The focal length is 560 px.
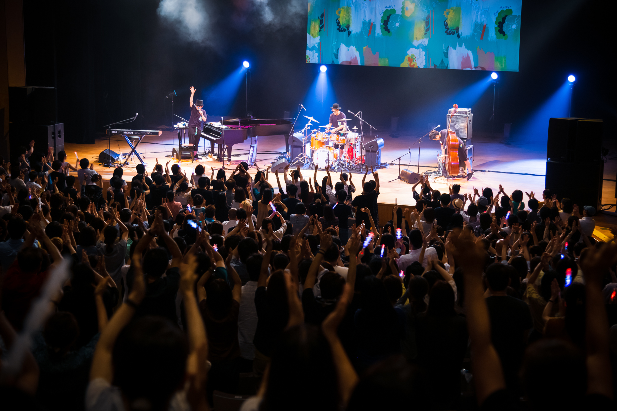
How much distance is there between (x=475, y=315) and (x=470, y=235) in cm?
216

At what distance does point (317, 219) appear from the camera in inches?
220

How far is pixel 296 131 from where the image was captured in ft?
59.6

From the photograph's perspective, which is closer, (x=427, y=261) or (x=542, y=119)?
(x=427, y=261)

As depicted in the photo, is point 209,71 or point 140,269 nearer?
point 140,269

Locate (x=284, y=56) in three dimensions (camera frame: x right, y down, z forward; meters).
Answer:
(-0.80, -4.93, 18.67)

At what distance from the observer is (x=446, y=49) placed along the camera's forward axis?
14445mm

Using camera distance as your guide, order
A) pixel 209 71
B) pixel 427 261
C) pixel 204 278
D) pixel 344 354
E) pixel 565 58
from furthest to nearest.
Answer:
pixel 209 71
pixel 565 58
pixel 427 261
pixel 204 278
pixel 344 354

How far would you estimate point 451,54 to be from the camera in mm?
14461

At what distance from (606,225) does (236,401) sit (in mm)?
7199

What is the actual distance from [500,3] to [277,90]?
8153 millimetres

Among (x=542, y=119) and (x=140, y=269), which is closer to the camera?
(x=140, y=269)

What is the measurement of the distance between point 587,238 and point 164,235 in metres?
4.56

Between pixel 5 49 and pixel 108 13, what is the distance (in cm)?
468

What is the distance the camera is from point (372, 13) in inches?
574

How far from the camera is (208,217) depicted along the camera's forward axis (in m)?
5.96

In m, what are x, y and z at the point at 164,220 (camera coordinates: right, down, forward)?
(-1.37, 0.14, 5.36)

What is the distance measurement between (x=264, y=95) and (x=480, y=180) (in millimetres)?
10376

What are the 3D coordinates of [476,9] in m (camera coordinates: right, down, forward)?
(4.10, -4.78, 13.77)

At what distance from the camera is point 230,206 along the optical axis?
6766 mm

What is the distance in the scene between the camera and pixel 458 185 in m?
6.84

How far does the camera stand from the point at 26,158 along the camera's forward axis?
9750mm

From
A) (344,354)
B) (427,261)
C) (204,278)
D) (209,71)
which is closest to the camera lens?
(344,354)
